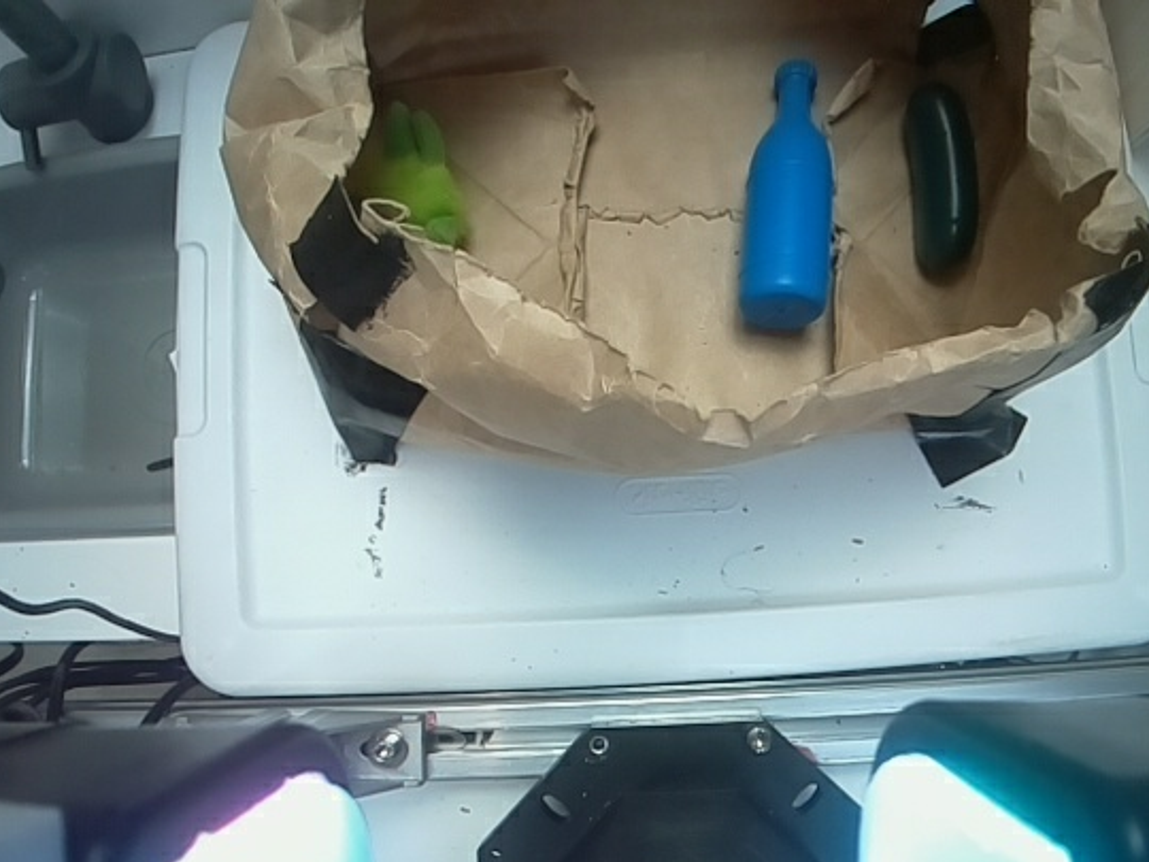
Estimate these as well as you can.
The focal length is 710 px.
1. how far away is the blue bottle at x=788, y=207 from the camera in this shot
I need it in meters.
Estimated at 0.253 m.
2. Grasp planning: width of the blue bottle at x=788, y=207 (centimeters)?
Something like 3.2 cm.
